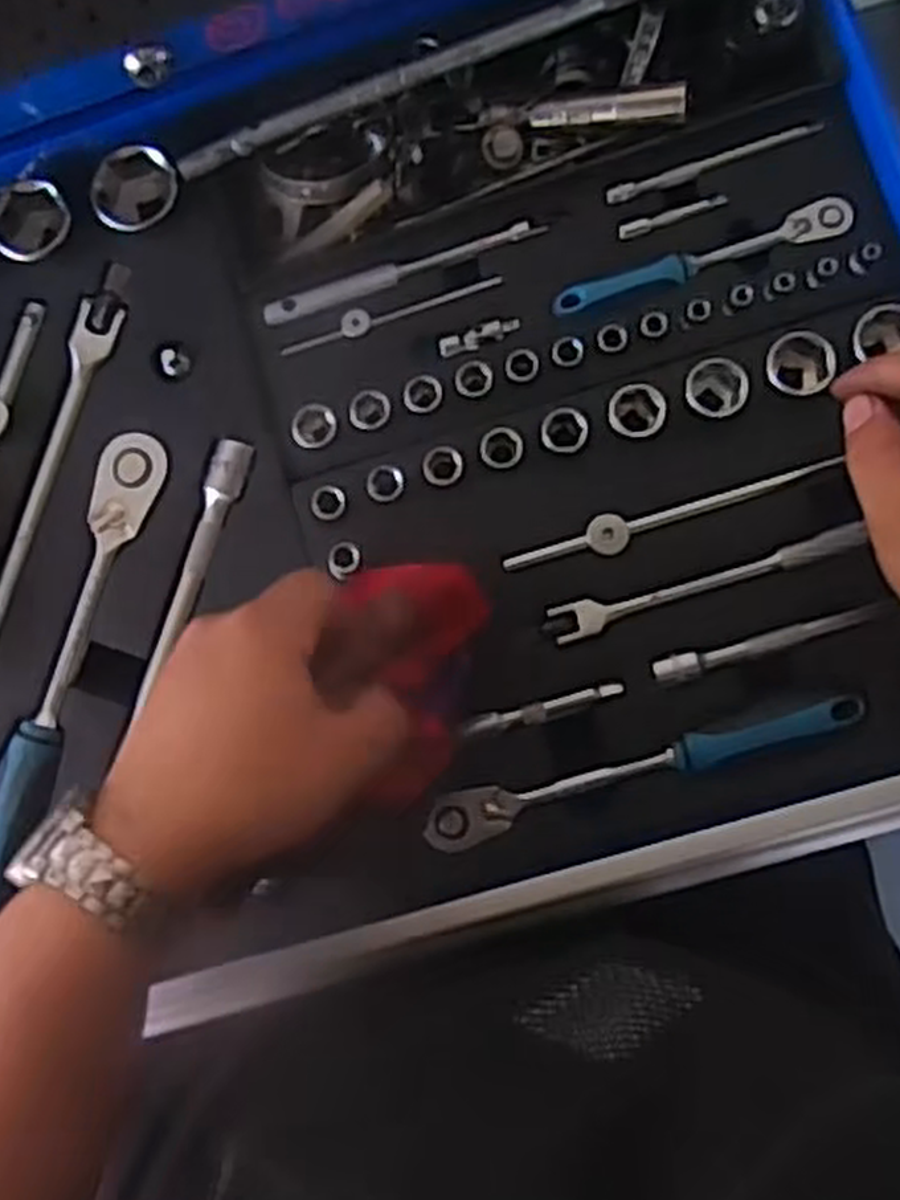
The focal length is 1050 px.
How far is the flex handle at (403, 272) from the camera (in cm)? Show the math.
Endpoints: (262, 320), (544, 227)
Actual span ≈ 13.6 cm
Span in pixels = sqrt((544 - 262)^2 + (320 - 227)^2) = 297 px
Depth = focal length * actual span / span in pixels = 1050 * 13.6 / 297 = 48.1 cm
